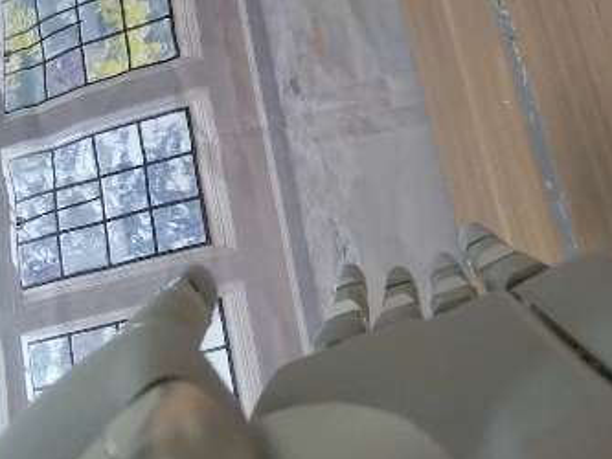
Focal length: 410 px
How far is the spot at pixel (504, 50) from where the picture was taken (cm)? approximately 24.3cm
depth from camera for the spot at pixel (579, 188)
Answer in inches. approximately 7.8in
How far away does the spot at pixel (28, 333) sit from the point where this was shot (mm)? approximately 551mm
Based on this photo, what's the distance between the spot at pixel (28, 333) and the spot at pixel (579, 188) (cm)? approximately 62.4cm
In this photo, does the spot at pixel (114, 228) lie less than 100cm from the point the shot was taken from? yes
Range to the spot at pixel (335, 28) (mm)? approximately 515mm
